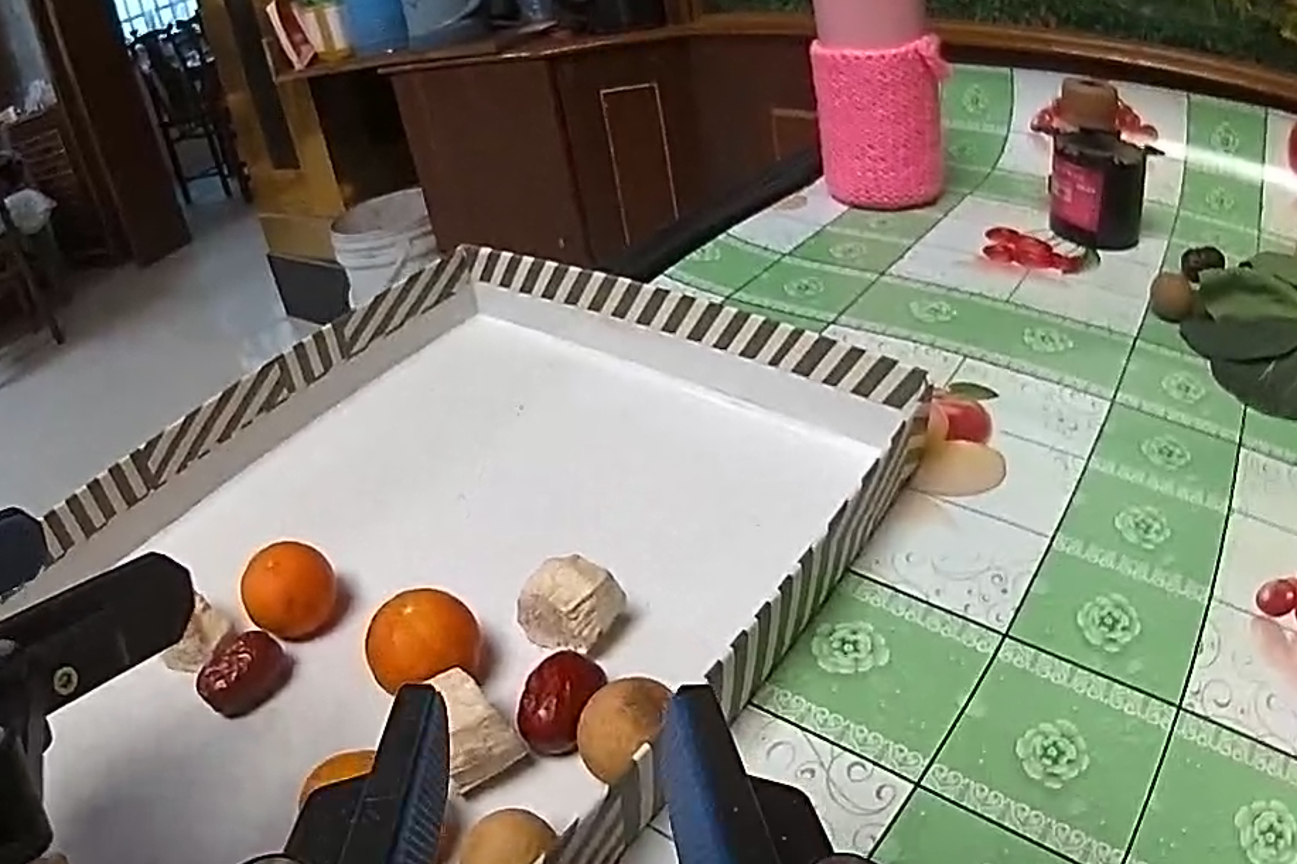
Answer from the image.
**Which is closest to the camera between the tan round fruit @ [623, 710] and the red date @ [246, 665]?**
the tan round fruit

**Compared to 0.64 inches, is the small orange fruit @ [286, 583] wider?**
yep

